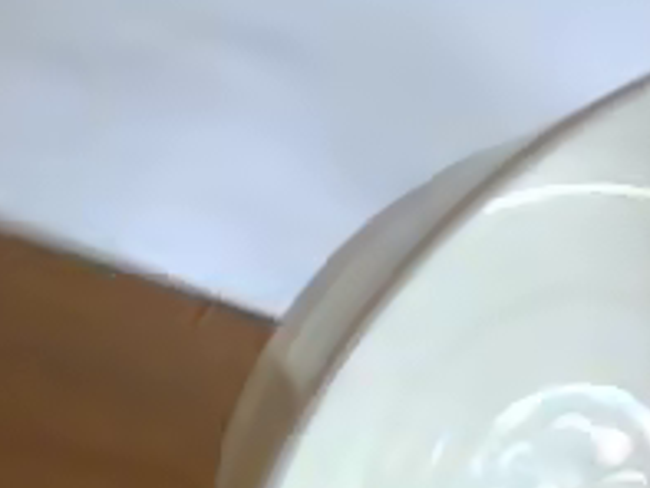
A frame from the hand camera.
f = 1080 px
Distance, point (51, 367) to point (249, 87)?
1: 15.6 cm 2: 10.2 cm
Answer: 1
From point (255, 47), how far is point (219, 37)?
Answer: 1.4 cm
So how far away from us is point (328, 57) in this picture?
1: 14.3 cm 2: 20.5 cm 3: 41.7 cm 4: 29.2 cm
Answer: 3
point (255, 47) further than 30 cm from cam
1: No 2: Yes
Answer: 2
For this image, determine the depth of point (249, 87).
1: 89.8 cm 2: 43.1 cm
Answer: 2
